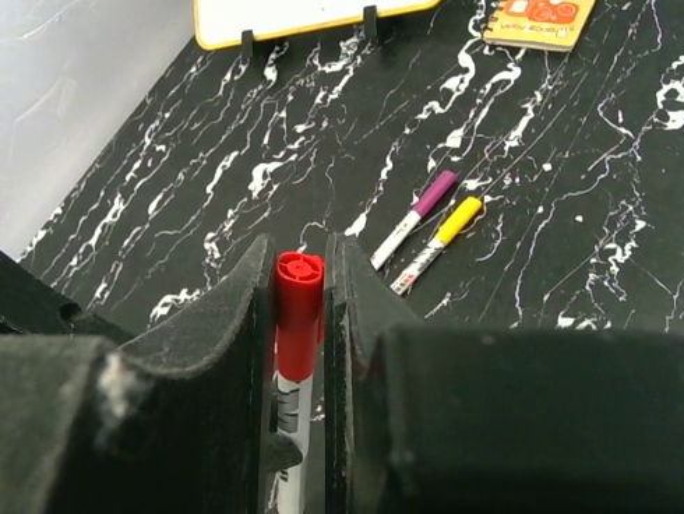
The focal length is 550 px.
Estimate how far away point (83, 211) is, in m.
0.623
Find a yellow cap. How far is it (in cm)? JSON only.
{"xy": [472, 206], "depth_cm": 40.3}
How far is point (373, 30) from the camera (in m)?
0.529
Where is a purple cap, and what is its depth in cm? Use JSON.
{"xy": [444, 182], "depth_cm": 42.5}
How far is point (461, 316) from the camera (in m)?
0.374
